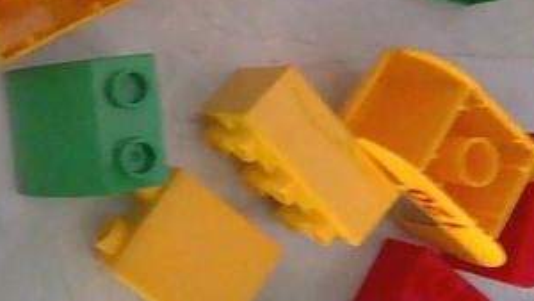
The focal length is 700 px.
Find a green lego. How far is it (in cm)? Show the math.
Position in the image: (86, 120)
Edge pixels: (78, 60), (94, 195)
Size in pixels = √((94 − 78)² + (195 − 60)²) = 136 px
Real size ≈ 3.1 cm
Distance = focal length × real size / size in pixels = 700 × 3.1 / 136 = 16.0 cm
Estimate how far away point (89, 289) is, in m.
0.184
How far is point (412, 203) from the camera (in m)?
0.202
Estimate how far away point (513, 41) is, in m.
0.250
